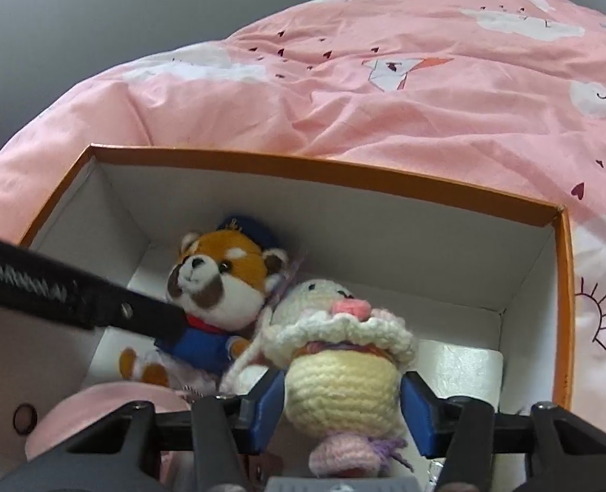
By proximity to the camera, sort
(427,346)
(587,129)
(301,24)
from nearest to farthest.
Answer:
(427,346) → (587,129) → (301,24)

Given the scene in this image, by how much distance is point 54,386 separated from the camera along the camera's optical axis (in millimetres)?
239

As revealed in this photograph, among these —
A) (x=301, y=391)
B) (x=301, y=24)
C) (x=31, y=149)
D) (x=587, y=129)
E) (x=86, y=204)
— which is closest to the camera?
(x=301, y=391)

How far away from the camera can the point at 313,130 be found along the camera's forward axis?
0.381m

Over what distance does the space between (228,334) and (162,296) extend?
0.101 meters

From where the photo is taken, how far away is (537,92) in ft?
1.364

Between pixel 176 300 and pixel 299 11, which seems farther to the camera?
pixel 299 11

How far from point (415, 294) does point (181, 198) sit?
175mm

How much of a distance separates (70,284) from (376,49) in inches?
21.15

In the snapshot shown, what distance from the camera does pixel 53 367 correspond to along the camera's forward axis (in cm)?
24.0

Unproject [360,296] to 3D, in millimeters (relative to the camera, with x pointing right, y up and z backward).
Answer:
(40, -36, -278)

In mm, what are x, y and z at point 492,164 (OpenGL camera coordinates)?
(151, 69, -291)

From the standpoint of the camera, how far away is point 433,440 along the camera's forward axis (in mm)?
85

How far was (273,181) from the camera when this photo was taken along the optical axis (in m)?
0.222

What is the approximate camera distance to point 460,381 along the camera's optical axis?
20.2 centimetres

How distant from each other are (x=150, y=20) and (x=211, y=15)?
9.93 inches

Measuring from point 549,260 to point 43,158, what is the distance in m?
0.377

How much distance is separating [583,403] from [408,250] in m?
0.158

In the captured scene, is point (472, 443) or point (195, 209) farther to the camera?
point (195, 209)

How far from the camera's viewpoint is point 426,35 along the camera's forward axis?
0.526m

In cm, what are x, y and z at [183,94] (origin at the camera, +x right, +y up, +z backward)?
(-12.2, 15.3, -36.8)

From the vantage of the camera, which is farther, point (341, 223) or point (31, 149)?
point (31, 149)

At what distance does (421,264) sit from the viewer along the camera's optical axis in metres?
0.240
